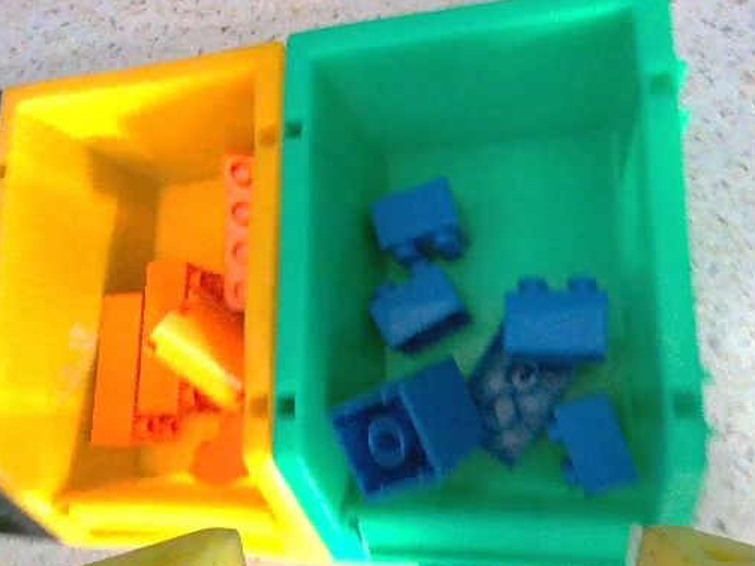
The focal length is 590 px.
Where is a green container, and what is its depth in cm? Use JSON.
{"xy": [537, 101], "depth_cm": 21.4}
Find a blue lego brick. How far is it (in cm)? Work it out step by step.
Location: (406, 431)
Edges: (350, 459), (474, 407)
Apparent span = sqrt((474 - 350)**2 + (459 - 407)**2) = 134 px
True span ~ 4.5 cm
Distance = focal length * true span / apparent span = 590 * 4.5 / 134 = 19.8 cm
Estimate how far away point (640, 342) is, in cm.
18.7
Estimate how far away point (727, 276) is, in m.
0.224
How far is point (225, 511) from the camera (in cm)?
21.3
